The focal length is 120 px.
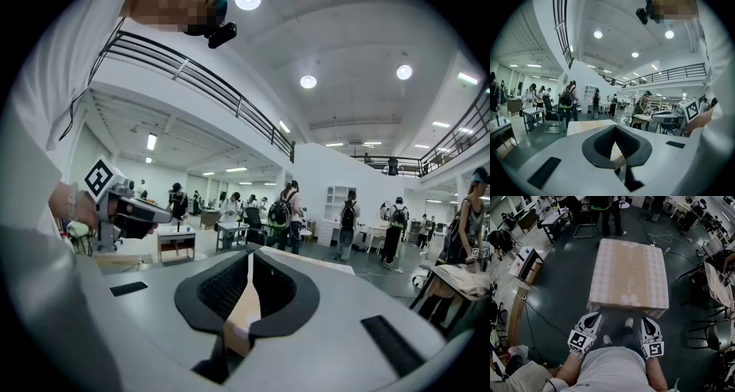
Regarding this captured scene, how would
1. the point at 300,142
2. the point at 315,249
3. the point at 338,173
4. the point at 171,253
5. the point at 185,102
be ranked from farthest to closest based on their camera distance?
the point at 300,142
the point at 338,173
the point at 315,249
the point at 171,253
the point at 185,102

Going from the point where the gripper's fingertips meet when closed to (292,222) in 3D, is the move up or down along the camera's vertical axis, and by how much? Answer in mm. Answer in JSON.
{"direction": "down", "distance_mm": 375}

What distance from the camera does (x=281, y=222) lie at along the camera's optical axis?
1.564m

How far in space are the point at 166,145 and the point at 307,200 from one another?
5181 mm

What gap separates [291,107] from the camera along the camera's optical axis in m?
4.233

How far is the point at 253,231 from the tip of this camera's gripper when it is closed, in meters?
1.973

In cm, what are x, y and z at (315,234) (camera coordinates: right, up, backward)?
(218.7, -135.7, -356.2)

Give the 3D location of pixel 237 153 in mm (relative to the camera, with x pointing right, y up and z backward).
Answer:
(-386, 1171, -3184)

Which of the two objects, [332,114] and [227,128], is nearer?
[227,128]

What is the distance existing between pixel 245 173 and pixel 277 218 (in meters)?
3.873

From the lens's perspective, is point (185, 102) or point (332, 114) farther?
point (332, 114)

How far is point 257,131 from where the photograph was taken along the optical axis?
10.216 ft

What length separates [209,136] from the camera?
8.536 ft

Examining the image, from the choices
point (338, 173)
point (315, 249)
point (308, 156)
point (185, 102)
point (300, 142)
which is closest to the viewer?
point (185, 102)

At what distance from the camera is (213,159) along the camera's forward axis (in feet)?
13.108

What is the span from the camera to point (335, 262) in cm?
196.3

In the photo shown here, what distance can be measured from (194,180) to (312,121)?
286.73 inches

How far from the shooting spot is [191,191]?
5.201 m

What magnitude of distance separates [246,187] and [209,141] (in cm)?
354.9

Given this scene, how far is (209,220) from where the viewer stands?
4328 mm

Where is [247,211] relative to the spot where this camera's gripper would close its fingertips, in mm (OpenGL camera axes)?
(-56, -244, -1946)

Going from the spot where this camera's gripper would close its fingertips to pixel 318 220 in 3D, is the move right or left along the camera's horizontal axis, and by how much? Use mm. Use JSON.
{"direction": "right", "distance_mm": 2255}

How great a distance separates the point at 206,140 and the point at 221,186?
283.6 cm

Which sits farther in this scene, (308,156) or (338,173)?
(308,156)

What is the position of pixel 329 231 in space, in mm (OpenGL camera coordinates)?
(2260, -1041, -2923)

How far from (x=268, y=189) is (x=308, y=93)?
5301mm

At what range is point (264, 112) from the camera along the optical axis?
3.384 metres
